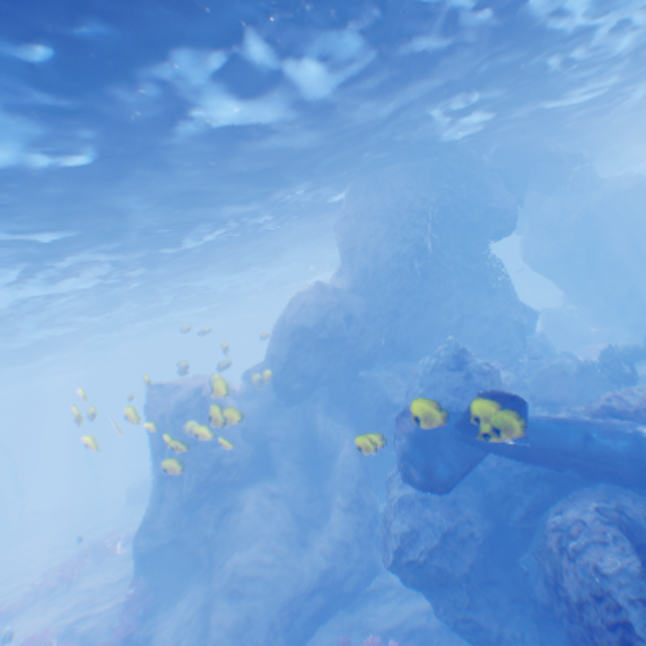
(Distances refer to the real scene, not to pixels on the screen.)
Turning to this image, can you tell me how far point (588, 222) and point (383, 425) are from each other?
74.2 ft

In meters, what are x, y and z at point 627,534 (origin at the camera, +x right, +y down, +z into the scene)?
(5.70, 3.89, 9.73)

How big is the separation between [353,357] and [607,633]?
483 inches

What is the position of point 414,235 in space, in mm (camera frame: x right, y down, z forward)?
(3898, -3759, 21359)

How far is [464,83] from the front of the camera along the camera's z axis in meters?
15.6

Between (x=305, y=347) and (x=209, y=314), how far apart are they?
127ft

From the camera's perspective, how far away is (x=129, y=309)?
38.3 m

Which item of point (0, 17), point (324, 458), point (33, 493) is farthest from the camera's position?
point (33, 493)

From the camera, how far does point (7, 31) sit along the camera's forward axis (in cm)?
860

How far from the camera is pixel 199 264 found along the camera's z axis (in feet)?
101

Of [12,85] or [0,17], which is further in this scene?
[12,85]

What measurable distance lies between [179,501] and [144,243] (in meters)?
10.6

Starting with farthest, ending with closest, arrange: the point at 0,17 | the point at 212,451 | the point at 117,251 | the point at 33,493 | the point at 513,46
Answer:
the point at 33,493, the point at 117,251, the point at 212,451, the point at 513,46, the point at 0,17

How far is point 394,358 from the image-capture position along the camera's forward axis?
21211mm

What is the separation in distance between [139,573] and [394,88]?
59.9 ft

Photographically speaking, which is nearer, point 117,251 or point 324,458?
point 324,458

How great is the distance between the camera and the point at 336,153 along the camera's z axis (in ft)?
61.6

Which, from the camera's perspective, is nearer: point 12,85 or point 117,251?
point 12,85

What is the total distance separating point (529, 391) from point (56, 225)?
1721 centimetres

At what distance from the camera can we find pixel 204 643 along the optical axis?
1631 centimetres

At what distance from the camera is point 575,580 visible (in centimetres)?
914

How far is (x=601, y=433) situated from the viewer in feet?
37.3

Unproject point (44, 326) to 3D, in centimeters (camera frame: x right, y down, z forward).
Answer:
(-1675, -14, 3466)
